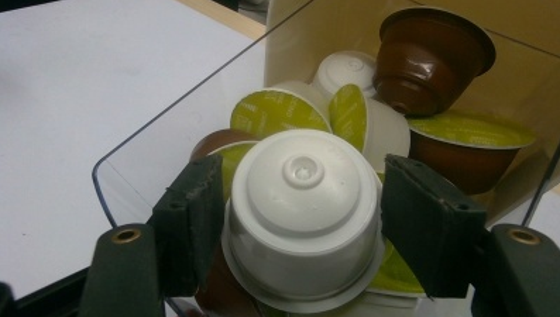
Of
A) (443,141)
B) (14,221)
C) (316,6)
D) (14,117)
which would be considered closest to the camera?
(443,141)

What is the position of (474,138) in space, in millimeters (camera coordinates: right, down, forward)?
(80, -8, 126)

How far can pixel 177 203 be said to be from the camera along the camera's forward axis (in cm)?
6.9

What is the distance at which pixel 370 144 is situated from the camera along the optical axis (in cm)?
10.3

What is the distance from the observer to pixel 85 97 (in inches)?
12.85

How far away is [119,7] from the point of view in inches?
18.62

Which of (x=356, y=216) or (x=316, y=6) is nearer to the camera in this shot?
(x=356, y=216)

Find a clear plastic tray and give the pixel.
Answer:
(188,106)

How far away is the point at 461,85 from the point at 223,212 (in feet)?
0.38

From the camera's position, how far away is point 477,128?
0.13 meters

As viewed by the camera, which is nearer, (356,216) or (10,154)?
(356,216)

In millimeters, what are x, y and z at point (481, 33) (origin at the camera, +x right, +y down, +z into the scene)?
(81, -51, 123)

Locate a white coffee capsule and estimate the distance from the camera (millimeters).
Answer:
(301, 212), 74 millimeters

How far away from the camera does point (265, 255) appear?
0.250 feet

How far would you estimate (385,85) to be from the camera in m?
0.14

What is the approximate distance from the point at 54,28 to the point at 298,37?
0.42 meters

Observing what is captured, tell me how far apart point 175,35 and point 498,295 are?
1.554 feet

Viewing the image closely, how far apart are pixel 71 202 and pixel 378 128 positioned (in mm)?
246

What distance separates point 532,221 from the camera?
1.007ft
